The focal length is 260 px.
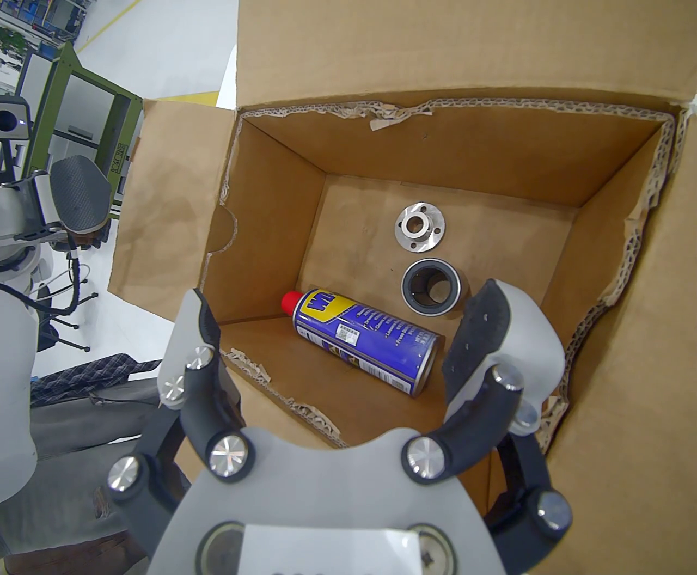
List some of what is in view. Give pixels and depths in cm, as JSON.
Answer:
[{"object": "silver flange", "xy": [420, 225], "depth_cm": 29.7}, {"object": "blue spray can", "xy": [361, 339], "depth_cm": 26.2}, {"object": "open box", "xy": [272, 228], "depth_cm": 31.8}, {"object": "dark bearing sleeve", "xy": [432, 286], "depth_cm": 27.0}]

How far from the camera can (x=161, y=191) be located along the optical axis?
27.1 centimetres

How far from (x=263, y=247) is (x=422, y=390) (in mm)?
238

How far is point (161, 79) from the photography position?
6.545 feet

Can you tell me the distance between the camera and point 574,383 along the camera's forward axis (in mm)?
116

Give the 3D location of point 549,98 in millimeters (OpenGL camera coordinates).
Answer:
(106, 90, -117)

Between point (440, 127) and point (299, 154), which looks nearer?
point (440, 127)

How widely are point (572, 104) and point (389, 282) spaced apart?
0.226 metres

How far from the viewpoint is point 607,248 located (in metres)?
0.129

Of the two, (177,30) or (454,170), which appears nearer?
(454,170)

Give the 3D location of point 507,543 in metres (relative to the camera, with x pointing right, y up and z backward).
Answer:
(0.038, -0.058, -0.051)

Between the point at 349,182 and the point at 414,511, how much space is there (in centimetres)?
34.4

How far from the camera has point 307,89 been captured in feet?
0.630

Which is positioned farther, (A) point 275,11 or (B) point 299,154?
(B) point 299,154

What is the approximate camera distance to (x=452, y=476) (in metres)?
0.052

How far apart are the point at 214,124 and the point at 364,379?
0.961 ft

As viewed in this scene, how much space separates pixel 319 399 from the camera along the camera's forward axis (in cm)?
21.0

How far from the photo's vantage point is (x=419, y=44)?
0.465ft
